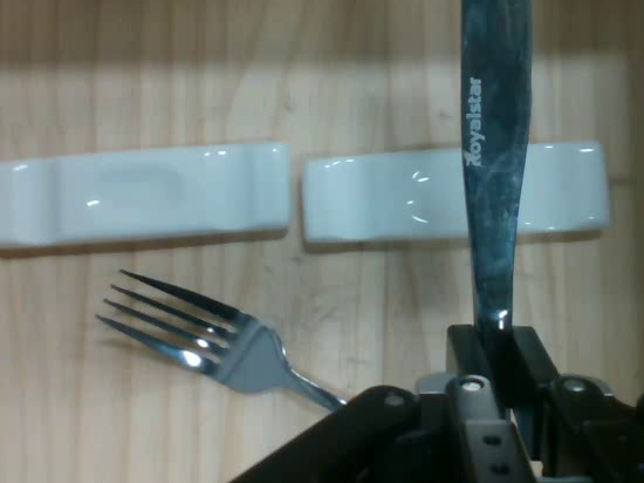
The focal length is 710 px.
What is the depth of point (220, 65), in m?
0.29
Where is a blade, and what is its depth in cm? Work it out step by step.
Pixel: (493, 133)
Endpoints: (463, 157), (525, 157)
Size in pixels = 525 − 463 = 62 px
Actual size ≈ 1.5 cm
Depth = focal length × actual size / size in pixels = 710 × 1.5 / 62 = 17.2 cm
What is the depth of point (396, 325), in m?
0.28
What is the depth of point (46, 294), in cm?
28.1
